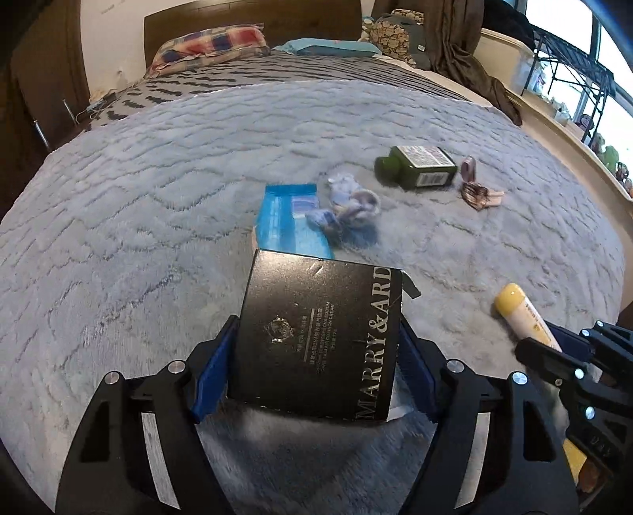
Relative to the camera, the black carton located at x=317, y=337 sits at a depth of 4 inches.
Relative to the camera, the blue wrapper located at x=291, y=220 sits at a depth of 6 inches.
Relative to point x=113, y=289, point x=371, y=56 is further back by 38 inches.
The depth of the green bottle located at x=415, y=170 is 7 inches.
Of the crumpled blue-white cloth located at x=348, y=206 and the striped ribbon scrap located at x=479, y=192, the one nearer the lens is the crumpled blue-white cloth.
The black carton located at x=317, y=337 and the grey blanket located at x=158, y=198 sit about 7 inches from each other.
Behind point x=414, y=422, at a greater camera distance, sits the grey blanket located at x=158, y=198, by 4 inches.
